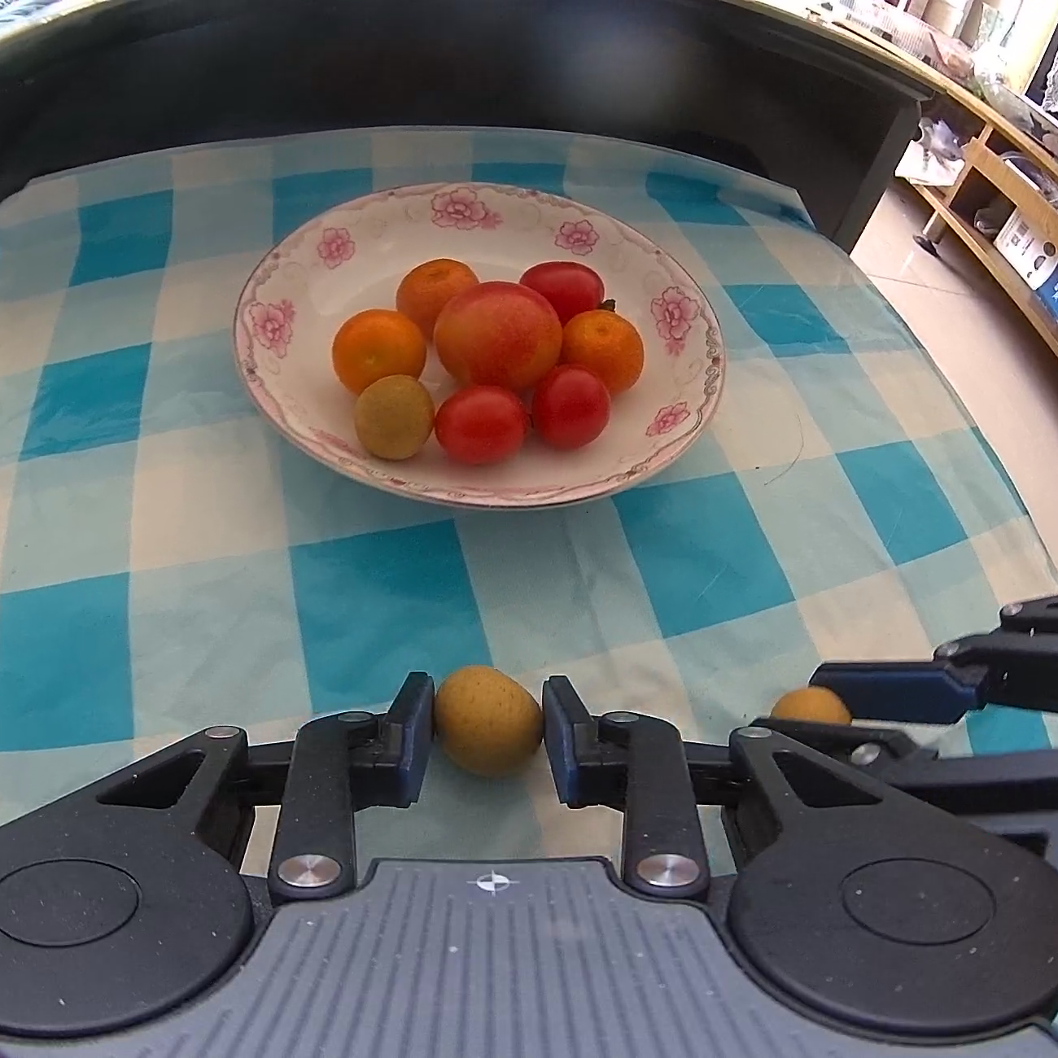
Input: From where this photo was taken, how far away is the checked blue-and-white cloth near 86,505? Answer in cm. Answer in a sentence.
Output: Measured from the camera, the checked blue-and-white cloth near 86,505 is 18.4 cm away.
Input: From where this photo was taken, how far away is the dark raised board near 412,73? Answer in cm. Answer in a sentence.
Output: Measured from the camera, the dark raised board near 412,73 is 24.3 cm away.
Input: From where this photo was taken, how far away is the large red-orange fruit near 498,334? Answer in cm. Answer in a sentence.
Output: Measured from the camera, the large red-orange fruit near 498,334 is 19.1 cm away.
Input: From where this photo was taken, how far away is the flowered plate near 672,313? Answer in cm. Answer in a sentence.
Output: Measured from the camera, the flowered plate near 672,313 is 23.3 cm away.
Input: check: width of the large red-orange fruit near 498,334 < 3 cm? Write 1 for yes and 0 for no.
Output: 0
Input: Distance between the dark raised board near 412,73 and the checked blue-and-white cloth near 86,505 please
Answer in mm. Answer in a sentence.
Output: The 3D distance between the dark raised board near 412,73 and the checked blue-and-white cloth near 86,505 comes to 263 mm.
